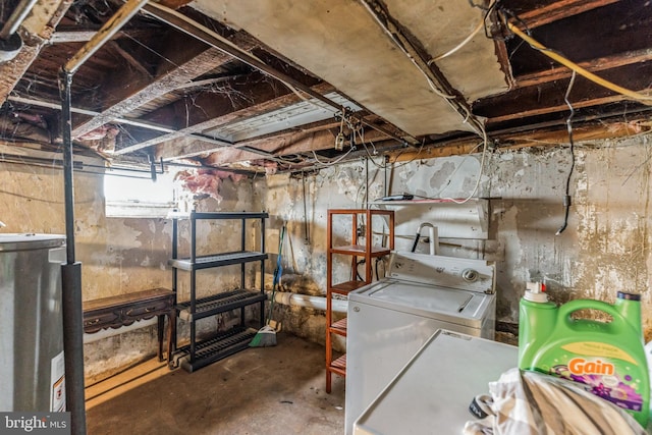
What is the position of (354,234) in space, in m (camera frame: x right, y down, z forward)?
(0.26, 0.16, 2.65)

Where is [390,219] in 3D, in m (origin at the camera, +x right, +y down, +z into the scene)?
(0.54, 0.02, 2.42)

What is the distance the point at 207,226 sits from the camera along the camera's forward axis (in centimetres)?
347

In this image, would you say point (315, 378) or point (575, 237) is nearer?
point (575, 237)

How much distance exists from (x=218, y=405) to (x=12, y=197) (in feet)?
7.46

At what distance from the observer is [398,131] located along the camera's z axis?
6.70ft

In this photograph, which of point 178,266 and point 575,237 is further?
point 178,266

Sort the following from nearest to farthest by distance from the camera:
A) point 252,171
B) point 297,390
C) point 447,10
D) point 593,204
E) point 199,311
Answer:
point 447,10
point 593,204
point 297,390
point 199,311
point 252,171

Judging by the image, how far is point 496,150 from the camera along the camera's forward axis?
7.20ft

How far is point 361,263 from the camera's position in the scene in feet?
9.25

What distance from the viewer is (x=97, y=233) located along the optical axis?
2.66 m

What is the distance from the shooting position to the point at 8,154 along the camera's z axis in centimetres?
217

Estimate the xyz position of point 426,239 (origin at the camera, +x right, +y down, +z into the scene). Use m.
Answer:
(0.85, 0.19, 2.44)

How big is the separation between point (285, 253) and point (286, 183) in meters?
0.86

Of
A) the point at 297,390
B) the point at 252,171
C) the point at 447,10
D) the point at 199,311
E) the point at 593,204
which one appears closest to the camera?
the point at 447,10

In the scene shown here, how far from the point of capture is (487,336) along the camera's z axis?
5.71 feet

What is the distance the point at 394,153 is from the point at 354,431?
91.8 inches

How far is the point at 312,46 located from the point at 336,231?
232 centimetres

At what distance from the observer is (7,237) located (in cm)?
89

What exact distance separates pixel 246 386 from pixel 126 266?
1.66 metres

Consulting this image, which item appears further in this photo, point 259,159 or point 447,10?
point 259,159

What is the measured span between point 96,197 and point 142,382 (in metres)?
1.74

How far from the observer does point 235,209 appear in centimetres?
375
